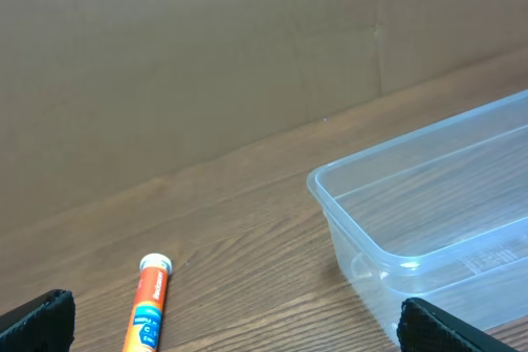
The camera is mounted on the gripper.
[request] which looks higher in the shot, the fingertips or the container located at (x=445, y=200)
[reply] In the shot, the container located at (x=445, y=200) appears higher than the fingertips.
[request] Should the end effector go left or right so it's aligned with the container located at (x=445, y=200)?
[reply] Should be right.
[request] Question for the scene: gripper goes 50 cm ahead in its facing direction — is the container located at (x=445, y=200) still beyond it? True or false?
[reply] false
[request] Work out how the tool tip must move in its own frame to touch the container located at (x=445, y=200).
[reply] Move 20.9 cm right, 8.5 cm down and 22.8 cm forward.
